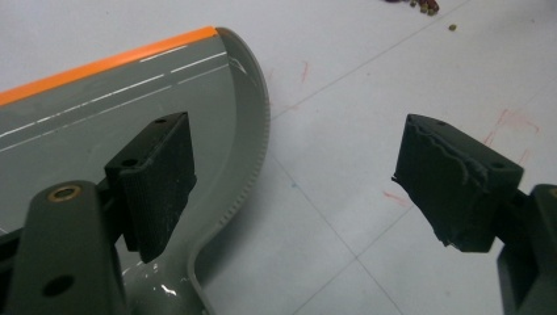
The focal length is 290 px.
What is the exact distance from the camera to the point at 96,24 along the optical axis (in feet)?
0.667

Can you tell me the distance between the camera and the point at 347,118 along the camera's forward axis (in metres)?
0.181

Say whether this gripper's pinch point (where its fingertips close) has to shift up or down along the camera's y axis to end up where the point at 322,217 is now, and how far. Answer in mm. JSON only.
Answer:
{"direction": "down", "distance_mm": 36}

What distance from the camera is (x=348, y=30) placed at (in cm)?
21.8

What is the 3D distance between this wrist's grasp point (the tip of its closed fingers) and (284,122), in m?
0.072

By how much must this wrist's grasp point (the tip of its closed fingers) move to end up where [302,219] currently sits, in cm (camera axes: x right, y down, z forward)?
(0.8, 3.7, 4.3)

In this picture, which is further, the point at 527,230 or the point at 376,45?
the point at 376,45

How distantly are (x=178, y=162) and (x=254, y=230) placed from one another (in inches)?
2.64

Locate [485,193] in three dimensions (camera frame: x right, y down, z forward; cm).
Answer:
(5.2, 0.9, 7.2)

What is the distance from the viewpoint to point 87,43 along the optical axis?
0.640ft

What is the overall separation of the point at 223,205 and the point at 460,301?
124 millimetres

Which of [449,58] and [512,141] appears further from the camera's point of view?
[449,58]

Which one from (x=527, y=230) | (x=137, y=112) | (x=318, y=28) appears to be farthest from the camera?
(x=318, y=28)

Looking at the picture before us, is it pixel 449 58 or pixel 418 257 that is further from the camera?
pixel 449 58

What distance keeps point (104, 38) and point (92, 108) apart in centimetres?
6.0

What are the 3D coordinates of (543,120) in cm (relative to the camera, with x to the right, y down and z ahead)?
(17.9, -2.6, 19.2)

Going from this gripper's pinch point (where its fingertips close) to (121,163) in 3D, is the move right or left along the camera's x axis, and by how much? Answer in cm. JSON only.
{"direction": "left", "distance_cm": 4.5}

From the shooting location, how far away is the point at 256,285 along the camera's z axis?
0.441 ft

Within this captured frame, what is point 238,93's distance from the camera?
0.185m

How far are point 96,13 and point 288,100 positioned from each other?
158mm

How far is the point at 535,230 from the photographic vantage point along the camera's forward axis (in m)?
0.063

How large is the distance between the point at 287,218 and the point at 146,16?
181mm

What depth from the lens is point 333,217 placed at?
15.2 cm

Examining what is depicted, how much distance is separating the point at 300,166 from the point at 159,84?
105mm

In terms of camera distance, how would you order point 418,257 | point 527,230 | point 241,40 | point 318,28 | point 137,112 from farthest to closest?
point 318,28, point 241,40, point 137,112, point 418,257, point 527,230

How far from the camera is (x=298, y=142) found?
0.172 m

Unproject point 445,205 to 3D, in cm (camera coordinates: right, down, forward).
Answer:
(4.9, 1.4, 8.3)
